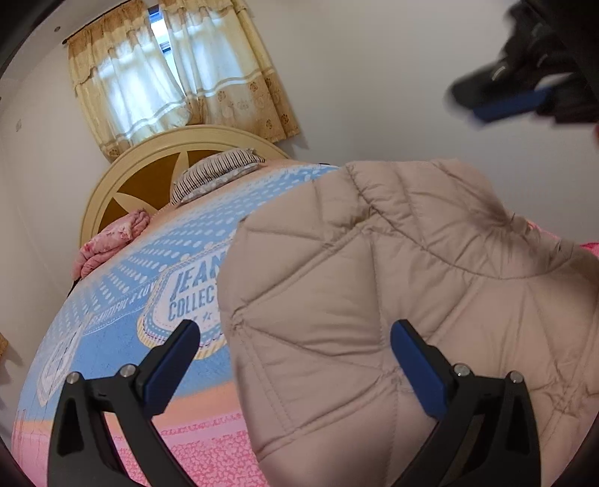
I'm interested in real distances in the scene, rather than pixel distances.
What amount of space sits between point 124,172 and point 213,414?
5.357 ft

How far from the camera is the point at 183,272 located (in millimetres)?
476

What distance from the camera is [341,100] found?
142.1 centimetres

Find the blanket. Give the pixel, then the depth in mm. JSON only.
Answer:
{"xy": [179, 292], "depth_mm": 407}

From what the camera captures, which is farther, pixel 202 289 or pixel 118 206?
pixel 118 206

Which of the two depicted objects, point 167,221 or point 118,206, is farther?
point 118,206

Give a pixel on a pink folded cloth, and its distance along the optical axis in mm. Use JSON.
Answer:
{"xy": [112, 244], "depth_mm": 920}

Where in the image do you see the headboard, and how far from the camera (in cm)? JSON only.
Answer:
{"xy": [149, 168], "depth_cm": 125.3}

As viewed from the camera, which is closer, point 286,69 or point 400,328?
point 400,328

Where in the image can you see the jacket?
[393, 299]

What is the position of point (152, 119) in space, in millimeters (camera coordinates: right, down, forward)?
(-952, -937, 1159)

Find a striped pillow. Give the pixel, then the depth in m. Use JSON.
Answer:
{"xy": [216, 172], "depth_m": 1.219}

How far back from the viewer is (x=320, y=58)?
4.097 ft

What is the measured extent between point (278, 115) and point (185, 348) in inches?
66.69

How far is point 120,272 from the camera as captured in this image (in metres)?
0.670

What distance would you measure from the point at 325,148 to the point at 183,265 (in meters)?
1.572

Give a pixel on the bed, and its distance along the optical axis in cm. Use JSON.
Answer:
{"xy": [112, 337], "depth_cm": 35.1}

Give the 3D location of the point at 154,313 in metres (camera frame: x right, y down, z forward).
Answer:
(-0.266, 0.109, 0.378)

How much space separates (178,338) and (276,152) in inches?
64.05

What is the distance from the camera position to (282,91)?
135.0 cm

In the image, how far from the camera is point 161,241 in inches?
29.58

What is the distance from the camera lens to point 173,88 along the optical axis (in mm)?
1079

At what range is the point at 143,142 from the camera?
1.167m
